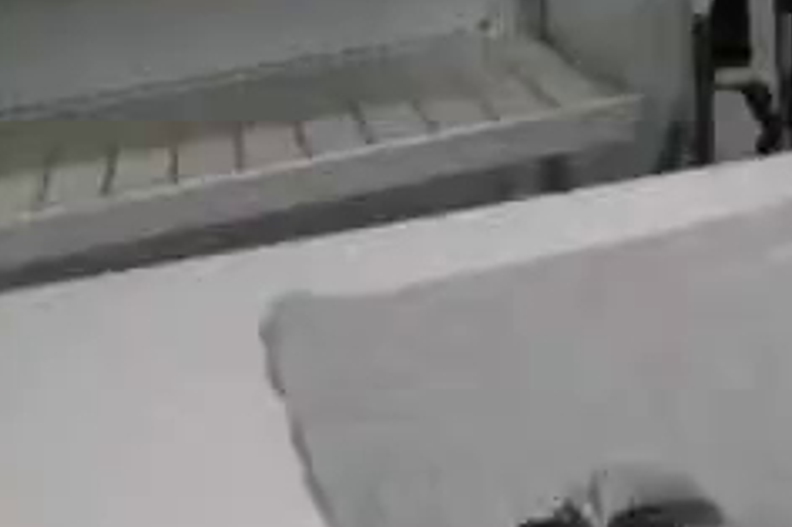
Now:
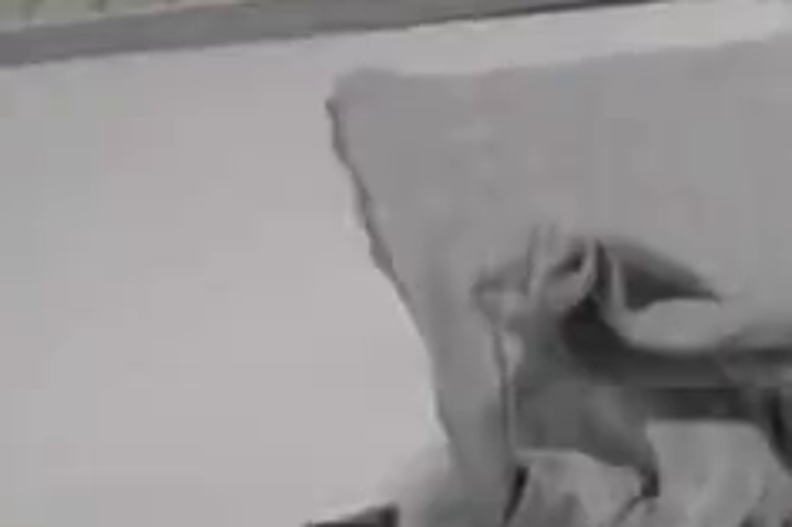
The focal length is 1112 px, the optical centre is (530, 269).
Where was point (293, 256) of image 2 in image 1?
[235, 502]
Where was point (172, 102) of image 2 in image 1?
[116, 335]
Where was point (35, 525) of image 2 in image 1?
out of view
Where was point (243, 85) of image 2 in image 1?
[181, 313]
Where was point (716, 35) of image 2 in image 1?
[611, 231]
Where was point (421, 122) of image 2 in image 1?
[346, 348]
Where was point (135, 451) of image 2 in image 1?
out of view
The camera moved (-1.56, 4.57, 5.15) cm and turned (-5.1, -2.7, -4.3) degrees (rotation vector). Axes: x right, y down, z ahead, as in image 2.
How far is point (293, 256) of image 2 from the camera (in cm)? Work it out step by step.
Same point in image 1: (235, 502)
Lens distortion: small
Corrected for the turn = (235, 502) rotated by (5.1, 2.7, 4.3) degrees = (282, 378)
Parallax in y = 378 - 256 = 122 px
Pixels from centre = 378 - 269 = 109 px
Depth = (focal length * move down - pixels from centre * move ahead) / parallax = (1112 * 4.57 - 109 * 5.15) / 122 = (5081.84 - 561.35) / 122 = 4520.49 / 122 = 37.1 cm
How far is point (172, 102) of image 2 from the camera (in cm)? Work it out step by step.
Same point in image 1: (116, 335)
Lens distortion: small
Corrected for the turn = (116, 335) rotated by (5.1, 2.7, 4.3) degrees = (175, 207)
Parallax in y = 207 - 102 = 105 px
Pixels from centre = 207 - 269 = -62 px
Depth = (focal length * move down - pixels from centre * move ahead) / parallax = (1112 * 4.57 - (-62) * 5.15) / 105 = (5081.84 - (-319.3)) / 105 = 5401.14 / 105 = 51.4 cm
